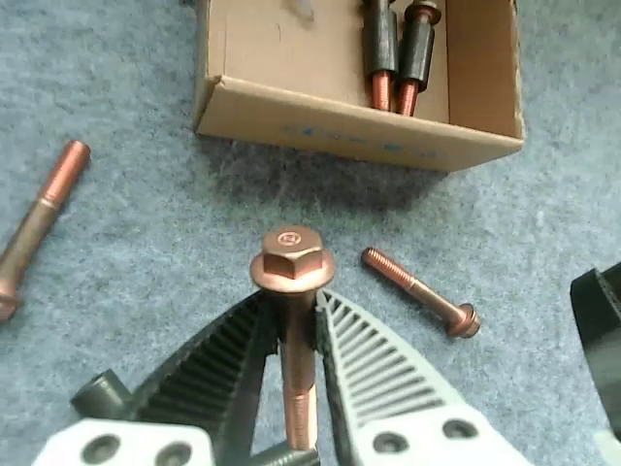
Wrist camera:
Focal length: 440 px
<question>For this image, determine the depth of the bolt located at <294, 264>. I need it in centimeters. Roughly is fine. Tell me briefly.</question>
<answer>Looking through the camera, the bolt located at <294, 264> is about 10 cm away.</answer>
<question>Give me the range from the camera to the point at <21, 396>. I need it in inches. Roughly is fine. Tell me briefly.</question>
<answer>The distance from the camera to the point at <21, 396> is 7 in.</answer>
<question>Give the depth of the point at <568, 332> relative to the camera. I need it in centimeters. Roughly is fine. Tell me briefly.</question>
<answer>The depth of the point at <568, 332> is 28 cm.</answer>
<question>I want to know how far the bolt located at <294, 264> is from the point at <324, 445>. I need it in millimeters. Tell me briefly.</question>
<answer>Between the bolt located at <294, 264> and the point at <324, 445>, the distance is 145 mm.</answer>
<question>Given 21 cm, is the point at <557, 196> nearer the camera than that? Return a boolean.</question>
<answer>False</answer>
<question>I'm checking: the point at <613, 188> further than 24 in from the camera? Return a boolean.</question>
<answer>False</answer>
